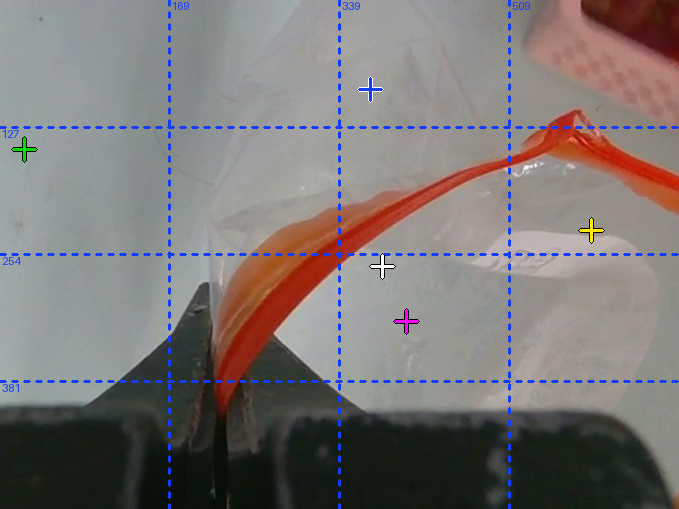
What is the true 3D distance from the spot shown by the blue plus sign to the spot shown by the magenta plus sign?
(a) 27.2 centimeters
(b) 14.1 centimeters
(b)
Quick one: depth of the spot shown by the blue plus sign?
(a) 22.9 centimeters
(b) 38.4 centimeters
(b)
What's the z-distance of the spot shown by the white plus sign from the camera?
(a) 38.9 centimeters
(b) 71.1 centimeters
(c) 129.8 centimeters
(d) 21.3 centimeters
(a)
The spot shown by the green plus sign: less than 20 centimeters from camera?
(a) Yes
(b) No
(b)
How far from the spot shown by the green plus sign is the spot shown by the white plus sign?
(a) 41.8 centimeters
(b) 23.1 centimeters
(b)
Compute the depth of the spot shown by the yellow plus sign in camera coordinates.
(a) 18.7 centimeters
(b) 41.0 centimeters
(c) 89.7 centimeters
(b)
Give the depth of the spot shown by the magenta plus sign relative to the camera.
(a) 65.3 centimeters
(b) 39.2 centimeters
(b)
